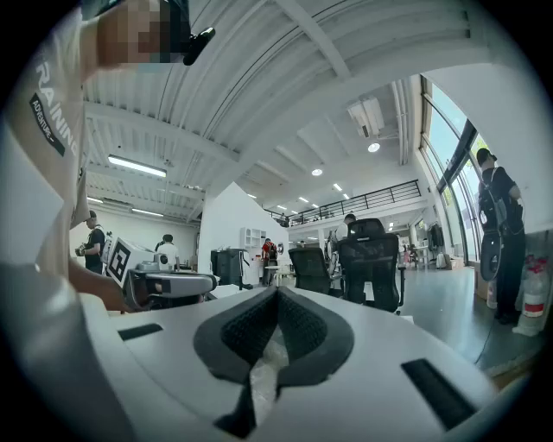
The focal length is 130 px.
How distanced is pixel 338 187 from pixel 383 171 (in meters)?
2.369

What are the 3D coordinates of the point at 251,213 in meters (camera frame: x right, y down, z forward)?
(-1.075, -0.326, 4.966)

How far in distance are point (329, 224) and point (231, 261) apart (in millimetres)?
4934

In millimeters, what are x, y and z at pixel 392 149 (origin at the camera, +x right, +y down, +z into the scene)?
(5296, -3375, 4459)

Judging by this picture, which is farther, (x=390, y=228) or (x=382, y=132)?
(x=390, y=228)

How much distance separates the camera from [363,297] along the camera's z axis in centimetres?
65.2

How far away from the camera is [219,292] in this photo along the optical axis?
1.362 meters

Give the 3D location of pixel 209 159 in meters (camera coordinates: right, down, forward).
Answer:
(-1.293, -1.176, 2.135)

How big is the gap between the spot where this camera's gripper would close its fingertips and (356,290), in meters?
1.257

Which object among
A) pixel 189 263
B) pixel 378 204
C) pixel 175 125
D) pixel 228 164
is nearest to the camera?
pixel 175 125

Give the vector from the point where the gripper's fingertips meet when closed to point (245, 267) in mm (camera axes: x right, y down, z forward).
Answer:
(-770, 1010, 2827)

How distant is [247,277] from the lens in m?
2.894

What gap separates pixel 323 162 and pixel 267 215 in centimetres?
430.7

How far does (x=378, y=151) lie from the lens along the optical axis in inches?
194.80

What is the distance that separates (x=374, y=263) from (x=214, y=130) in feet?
8.209

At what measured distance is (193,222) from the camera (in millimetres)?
4691

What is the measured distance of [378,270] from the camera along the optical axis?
895mm

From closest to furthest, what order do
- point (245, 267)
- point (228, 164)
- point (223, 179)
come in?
point (228, 164)
point (223, 179)
point (245, 267)

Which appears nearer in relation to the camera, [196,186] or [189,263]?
[196,186]

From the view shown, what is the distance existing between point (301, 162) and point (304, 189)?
1514 mm

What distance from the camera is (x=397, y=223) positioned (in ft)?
17.612

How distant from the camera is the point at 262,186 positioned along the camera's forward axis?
26.587 feet

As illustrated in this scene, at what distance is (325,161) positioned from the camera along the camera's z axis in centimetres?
655.1

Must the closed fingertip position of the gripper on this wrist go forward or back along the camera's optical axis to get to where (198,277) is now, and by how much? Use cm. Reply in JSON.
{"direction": "forward", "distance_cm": 5.6}

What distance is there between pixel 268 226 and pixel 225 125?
434.4 cm

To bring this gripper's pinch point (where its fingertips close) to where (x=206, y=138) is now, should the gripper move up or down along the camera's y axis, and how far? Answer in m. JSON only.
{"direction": "up", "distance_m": 1.345}
